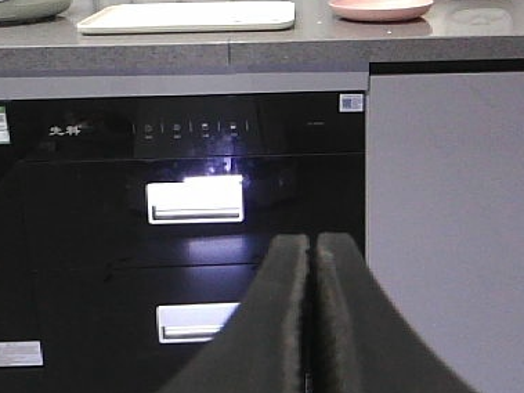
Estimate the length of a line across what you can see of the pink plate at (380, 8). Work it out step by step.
Real span ≈ 17.2 cm
Endpoints: (332, 8), (427, 8)
Span in pixels = 427 - 332 = 95 px
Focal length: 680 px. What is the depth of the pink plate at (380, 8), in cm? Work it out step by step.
Depth = focal length × real span / span in pixels = 680 × 17.2 / 95 = 123.1 cm
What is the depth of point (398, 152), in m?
1.160
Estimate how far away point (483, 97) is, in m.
1.131
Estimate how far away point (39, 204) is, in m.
1.170
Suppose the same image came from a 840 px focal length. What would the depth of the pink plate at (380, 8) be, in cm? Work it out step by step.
Depth = focal length × real span / span in pixels = 840 × 17.2 / 95 = 152.1 cm
